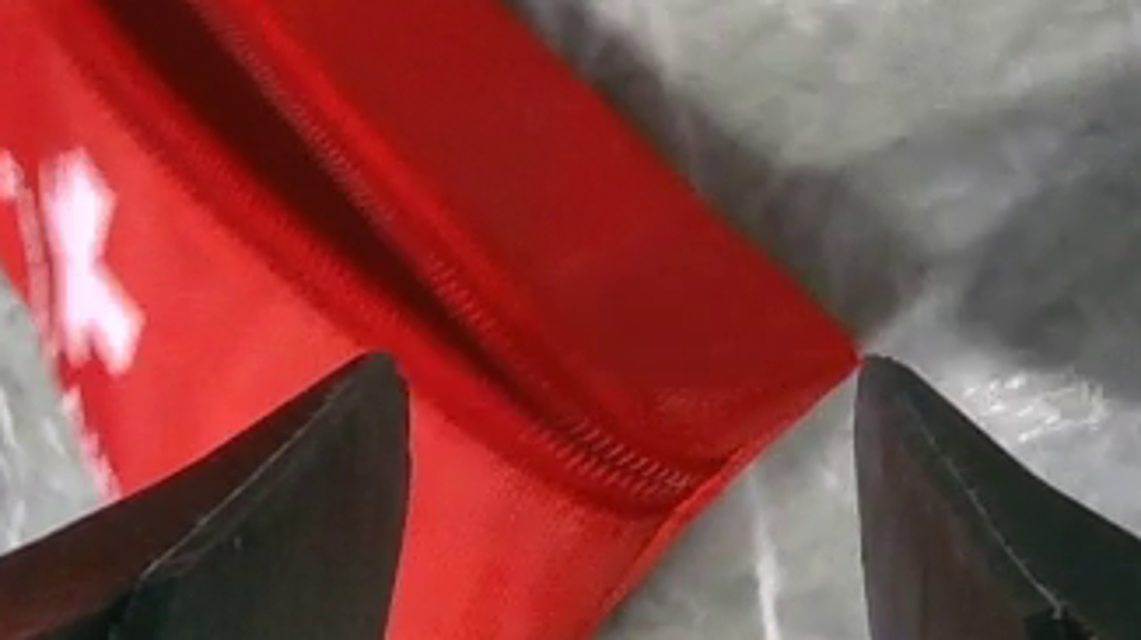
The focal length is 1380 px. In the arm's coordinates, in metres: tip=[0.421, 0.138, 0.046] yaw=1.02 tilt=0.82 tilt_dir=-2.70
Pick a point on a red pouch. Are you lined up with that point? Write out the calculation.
Red pouch: pixel (253, 141)
Spot straight below the gripper: (677, 356)
Offset right in the picture ≈ -0.062 m
Offset up in the picture ≈ 0.013 m
Picture right, in the arm's axes = (cos(yaw), sin(yaw)) = (cos(1.02), sin(1.02)) = (0.523, 0.852)
Picture up, in the arm's axes = (-sin(yaw), cos(yaw)) = (-0.852, 0.523)
Move = offset right * picture right + offset up * picture up = -0.062 * (0.523, 0.852) + 0.013 * (-0.852, 0.523) = (-0.044, -0.046) m
New position = tip + move = (0.421, 0.138) + (-0.044, -0.046) = (0.377, 0.092) m
Length of the move = sqrt((-0.044)^2 + (-0.046)^2) = 0.064 m
Lined up (within 0.02 m)? 0.064 >= 0.02, so no
